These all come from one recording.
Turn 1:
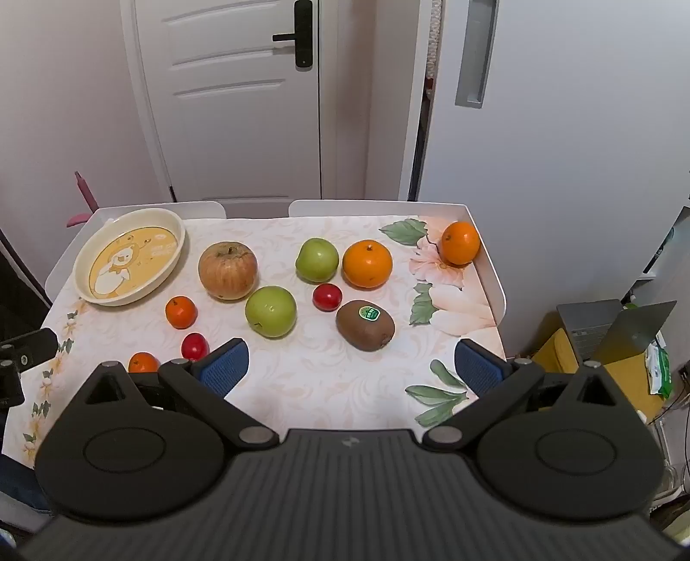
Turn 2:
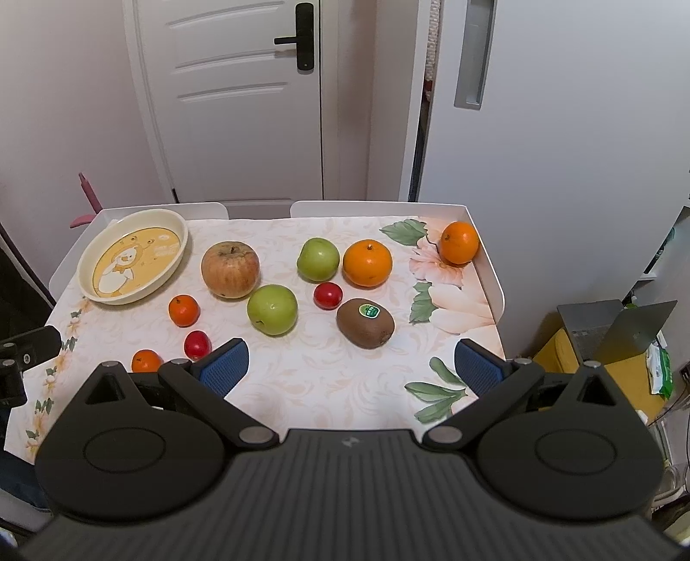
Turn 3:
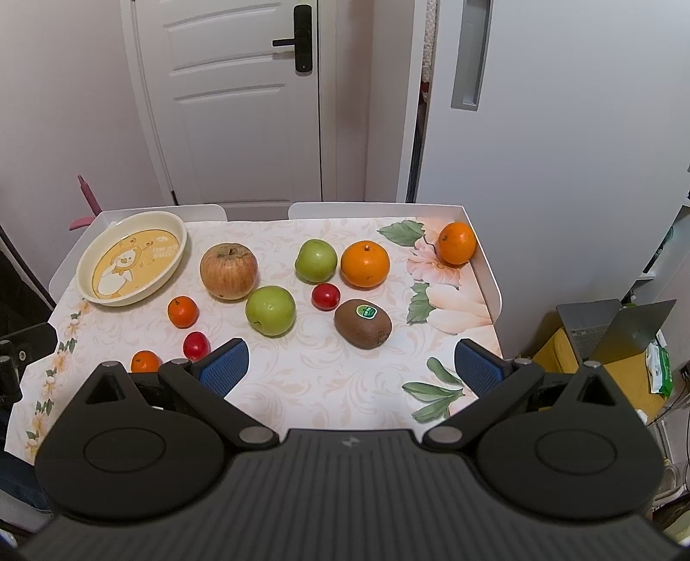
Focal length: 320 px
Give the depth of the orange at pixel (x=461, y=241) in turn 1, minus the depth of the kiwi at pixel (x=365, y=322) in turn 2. 7.6 cm
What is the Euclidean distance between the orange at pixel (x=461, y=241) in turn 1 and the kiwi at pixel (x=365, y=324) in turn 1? about 17.8 cm
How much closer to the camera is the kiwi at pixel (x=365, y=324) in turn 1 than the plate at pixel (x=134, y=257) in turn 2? 10.5 cm
